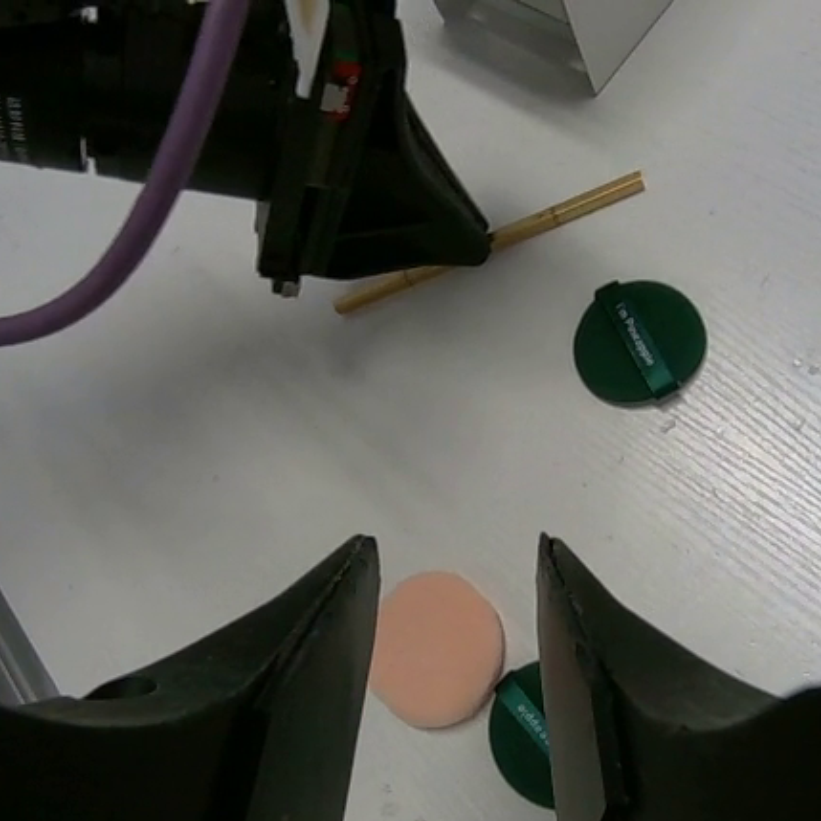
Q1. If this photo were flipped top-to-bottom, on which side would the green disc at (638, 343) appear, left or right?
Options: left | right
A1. right

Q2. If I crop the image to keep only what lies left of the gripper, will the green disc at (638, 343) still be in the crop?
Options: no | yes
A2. no

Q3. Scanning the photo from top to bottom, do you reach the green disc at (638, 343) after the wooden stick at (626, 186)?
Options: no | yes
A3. yes

